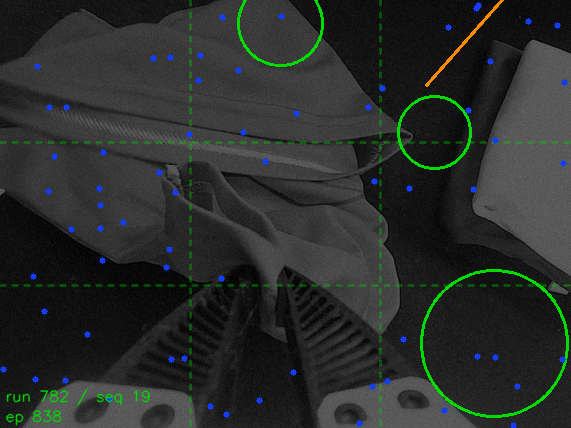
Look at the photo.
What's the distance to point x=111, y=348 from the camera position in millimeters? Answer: 227 mm
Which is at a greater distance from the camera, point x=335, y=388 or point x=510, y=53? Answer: point x=510, y=53
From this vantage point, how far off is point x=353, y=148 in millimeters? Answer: 246 mm
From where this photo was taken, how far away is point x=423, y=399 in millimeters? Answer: 76 mm
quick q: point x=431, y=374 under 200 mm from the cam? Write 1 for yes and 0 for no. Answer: 0
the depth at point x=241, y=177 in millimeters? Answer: 223 mm
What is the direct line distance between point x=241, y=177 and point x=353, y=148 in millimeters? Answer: 73 mm
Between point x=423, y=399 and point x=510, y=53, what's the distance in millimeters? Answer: 297 mm
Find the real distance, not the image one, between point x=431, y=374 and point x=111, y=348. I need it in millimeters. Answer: 194 mm
